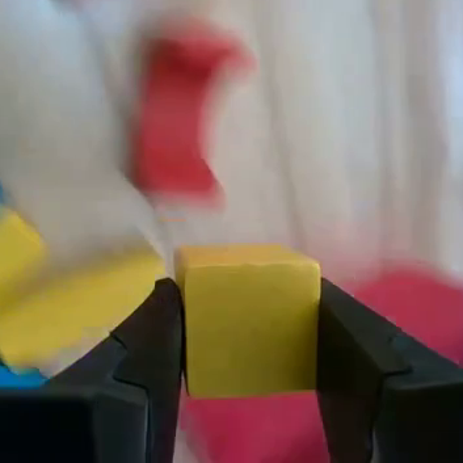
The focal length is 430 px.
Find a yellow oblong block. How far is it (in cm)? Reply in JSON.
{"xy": [83, 304], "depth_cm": 17.8}
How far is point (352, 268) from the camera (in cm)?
26.1
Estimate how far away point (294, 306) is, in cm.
8.7
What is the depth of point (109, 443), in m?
0.046
